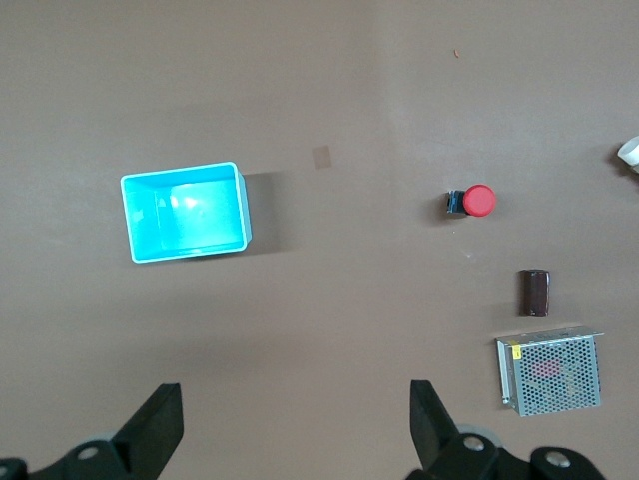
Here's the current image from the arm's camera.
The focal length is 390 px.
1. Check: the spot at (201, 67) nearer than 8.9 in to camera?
No.
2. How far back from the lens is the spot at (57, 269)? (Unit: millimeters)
552 mm.
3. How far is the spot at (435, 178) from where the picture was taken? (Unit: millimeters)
534 mm.
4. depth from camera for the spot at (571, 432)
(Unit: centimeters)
56.3 cm.
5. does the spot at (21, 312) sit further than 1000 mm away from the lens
No.
